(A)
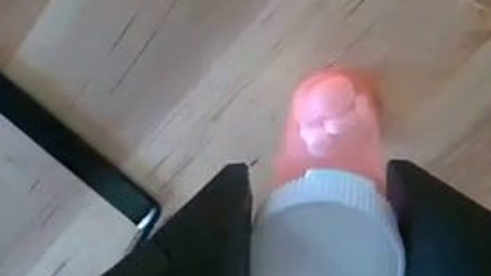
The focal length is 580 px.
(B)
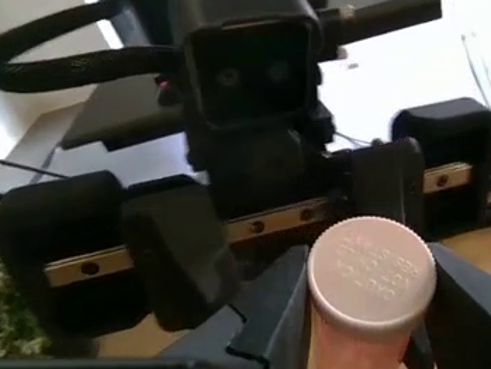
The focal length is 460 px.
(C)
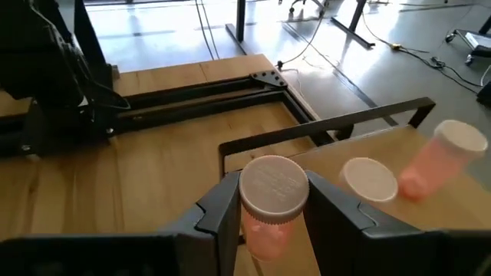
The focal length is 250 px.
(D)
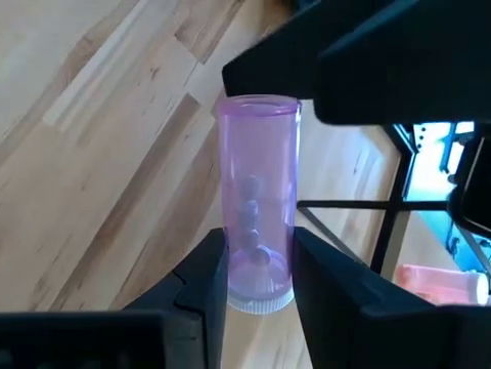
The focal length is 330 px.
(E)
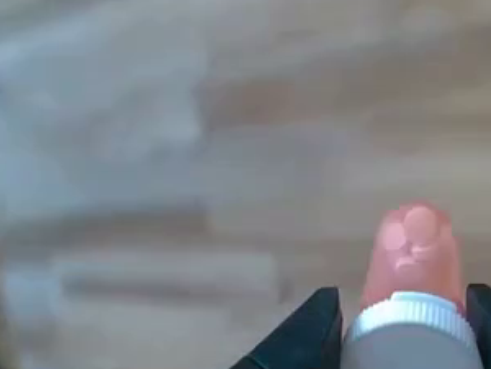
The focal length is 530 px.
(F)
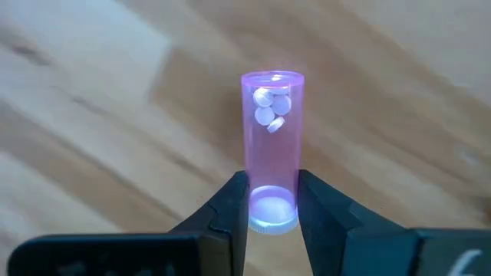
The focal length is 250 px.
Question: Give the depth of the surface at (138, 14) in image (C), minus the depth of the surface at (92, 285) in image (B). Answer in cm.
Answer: 272.6 cm

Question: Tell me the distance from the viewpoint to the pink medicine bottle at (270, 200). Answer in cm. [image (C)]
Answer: 8.8 cm

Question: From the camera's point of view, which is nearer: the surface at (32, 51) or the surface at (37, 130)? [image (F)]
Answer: The surface at (32, 51)

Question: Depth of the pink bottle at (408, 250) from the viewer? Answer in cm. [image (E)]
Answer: 10.5 cm

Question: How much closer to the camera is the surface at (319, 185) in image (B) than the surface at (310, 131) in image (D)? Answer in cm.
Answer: 28.9 cm

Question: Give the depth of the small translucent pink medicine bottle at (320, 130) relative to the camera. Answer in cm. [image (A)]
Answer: 11.0 cm

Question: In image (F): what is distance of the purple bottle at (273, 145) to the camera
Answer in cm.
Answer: 9.6 cm

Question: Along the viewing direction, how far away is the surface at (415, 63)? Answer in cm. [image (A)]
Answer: 14.2 cm

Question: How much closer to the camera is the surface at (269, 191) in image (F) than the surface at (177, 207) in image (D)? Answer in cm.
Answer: 23.0 cm

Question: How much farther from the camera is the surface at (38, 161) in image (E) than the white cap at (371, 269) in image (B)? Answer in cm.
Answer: 42.7 cm

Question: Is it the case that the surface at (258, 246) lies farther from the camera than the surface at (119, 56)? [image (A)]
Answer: No

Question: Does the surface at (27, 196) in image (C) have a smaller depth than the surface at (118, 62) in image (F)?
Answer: No

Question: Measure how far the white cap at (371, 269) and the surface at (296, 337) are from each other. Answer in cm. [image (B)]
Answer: 2.1 cm

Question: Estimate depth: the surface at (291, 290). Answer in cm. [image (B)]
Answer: 7.9 cm

